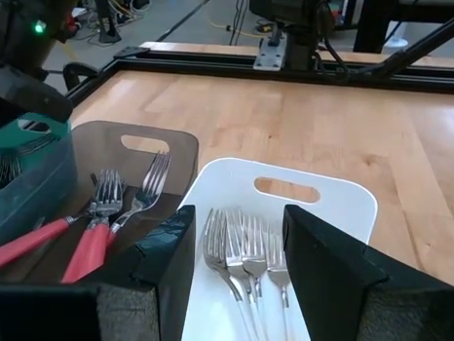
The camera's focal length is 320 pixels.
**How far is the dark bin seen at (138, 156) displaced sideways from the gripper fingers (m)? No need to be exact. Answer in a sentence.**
With respect to the gripper tips, the lateral displacement of the dark bin seen at (138, 156) is 0.09 metres left.

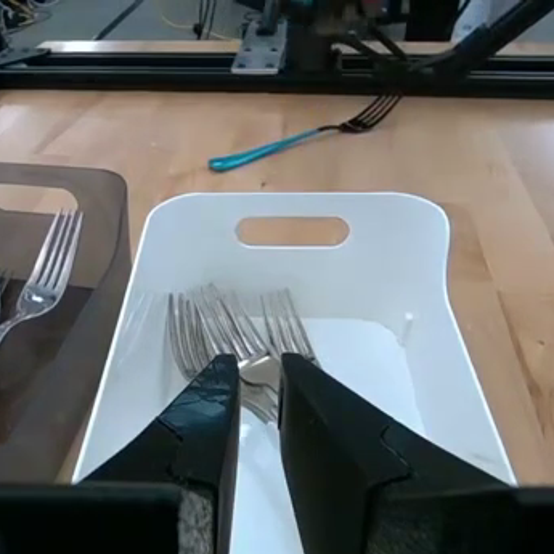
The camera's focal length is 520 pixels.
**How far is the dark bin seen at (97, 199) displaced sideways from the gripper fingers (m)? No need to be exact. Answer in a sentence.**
With respect to the gripper tips, the lateral displacement of the dark bin seen at (97, 199) is 0.07 metres left.

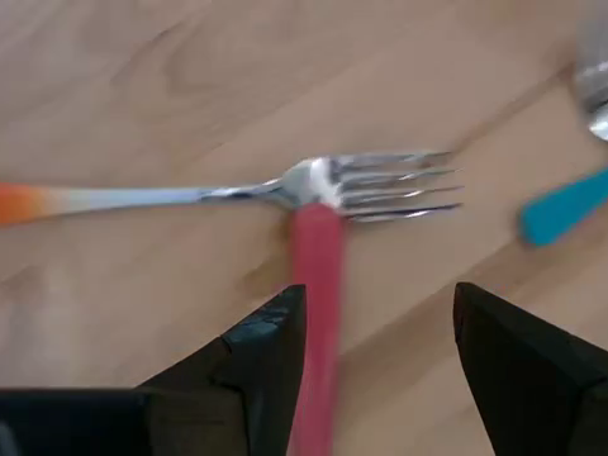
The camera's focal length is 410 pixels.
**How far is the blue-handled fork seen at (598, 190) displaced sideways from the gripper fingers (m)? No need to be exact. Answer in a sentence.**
With respect to the gripper tips, the lateral displacement of the blue-handled fork seen at (598, 190) is 0.10 metres right.

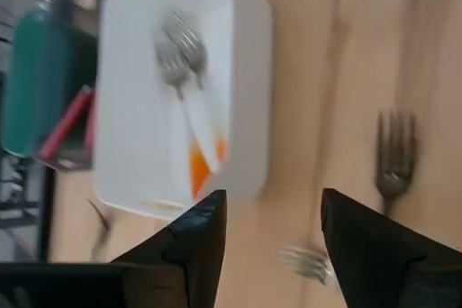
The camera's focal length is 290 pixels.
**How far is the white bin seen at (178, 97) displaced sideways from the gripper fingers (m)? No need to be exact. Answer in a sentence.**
With respect to the gripper tips, the lateral displacement of the white bin seen at (178, 97) is 0.08 metres left.

